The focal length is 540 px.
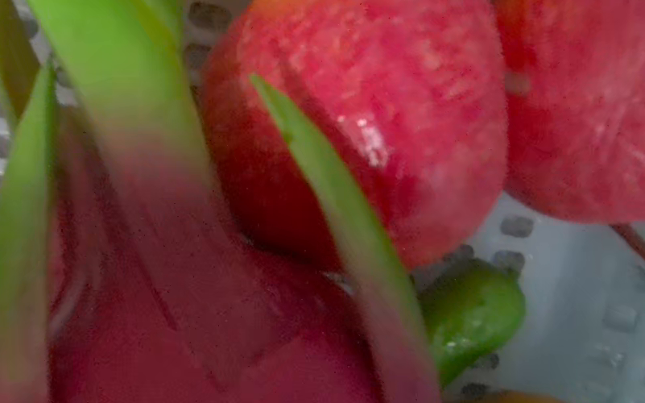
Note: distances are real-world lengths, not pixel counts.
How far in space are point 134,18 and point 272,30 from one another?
2.4 cm

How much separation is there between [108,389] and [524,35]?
9.3 cm

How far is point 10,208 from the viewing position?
0.222ft

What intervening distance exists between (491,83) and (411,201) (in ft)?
0.07

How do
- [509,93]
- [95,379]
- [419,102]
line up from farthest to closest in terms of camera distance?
[509,93], [419,102], [95,379]

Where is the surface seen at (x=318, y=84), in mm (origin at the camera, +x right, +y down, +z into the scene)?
(-2, -17, 89)

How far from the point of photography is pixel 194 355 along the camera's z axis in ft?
0.23

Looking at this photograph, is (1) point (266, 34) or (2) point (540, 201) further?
(2) point (540, 201)

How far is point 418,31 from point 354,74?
12mm

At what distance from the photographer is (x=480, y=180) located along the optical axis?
98 mm

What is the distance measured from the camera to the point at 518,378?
0.17 metres

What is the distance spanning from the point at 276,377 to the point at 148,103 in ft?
0.14

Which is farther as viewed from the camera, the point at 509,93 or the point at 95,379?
the point at 509,93

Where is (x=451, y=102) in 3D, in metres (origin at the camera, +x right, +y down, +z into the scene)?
(0.018, -0.014, 0.091)

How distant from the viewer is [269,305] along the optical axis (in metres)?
0.08

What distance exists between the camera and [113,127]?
3.00 inches

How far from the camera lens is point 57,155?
0.08 meters

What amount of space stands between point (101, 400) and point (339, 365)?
33mm

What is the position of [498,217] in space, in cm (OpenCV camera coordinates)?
(4.7, 0.5, 16.9)

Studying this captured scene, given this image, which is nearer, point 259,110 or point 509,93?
point 259,110

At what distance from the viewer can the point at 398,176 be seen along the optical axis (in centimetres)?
9.1

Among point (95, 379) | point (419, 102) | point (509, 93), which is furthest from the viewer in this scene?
point (509, 93)

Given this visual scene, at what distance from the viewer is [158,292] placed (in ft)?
0.24
